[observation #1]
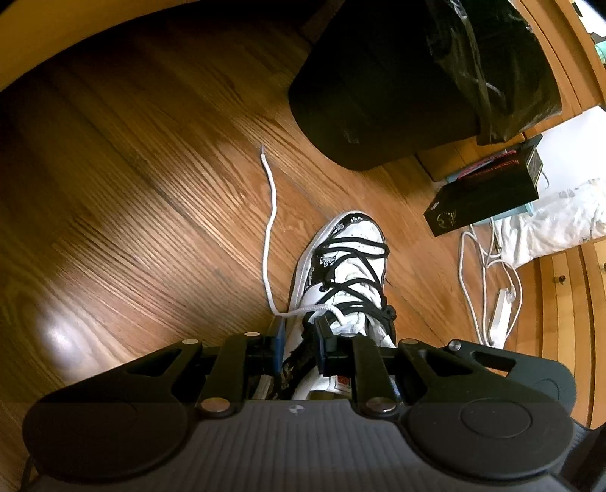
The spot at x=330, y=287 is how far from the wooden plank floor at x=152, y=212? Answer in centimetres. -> About 17 cm
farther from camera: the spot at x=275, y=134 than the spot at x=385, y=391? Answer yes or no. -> Yes
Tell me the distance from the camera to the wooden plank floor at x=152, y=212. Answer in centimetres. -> About 23 cm
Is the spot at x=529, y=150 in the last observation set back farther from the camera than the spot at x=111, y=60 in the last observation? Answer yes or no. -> Yes
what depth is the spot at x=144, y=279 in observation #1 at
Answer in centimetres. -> About 21 cm
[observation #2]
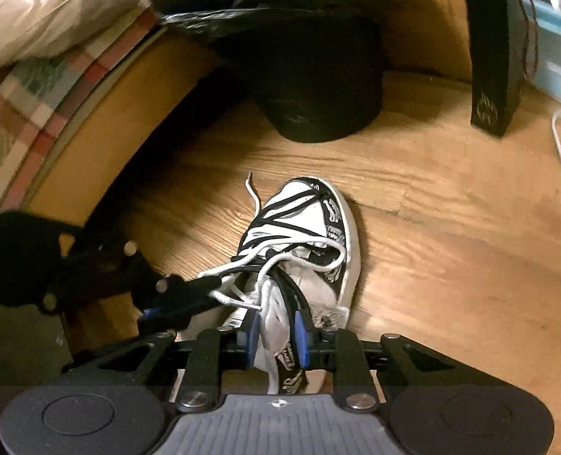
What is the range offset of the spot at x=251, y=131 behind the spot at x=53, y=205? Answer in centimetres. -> About 16 cm
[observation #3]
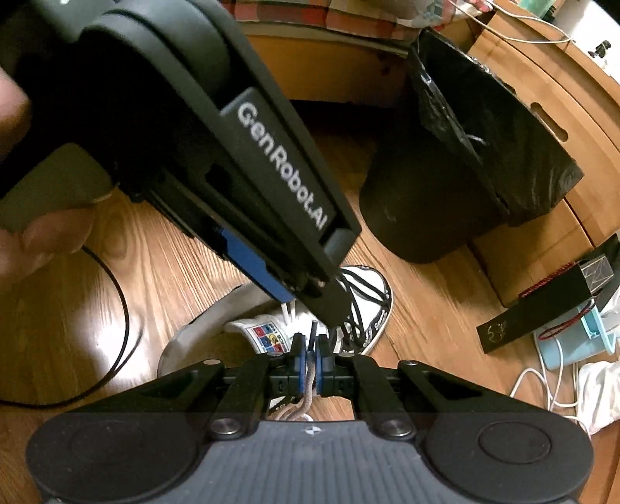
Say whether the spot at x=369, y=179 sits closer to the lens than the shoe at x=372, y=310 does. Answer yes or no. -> No
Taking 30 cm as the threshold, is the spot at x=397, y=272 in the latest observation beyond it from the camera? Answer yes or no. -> Yes
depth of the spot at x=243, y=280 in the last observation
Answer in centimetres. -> About 34 cm
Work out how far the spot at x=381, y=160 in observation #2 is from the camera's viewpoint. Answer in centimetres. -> About 35 cm
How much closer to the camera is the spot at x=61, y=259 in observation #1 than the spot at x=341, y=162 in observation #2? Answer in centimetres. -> 20 cm
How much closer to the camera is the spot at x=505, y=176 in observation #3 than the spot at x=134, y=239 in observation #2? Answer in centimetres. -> 22 cm
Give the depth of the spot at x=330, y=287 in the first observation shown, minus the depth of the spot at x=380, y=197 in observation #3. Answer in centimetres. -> -18 cm
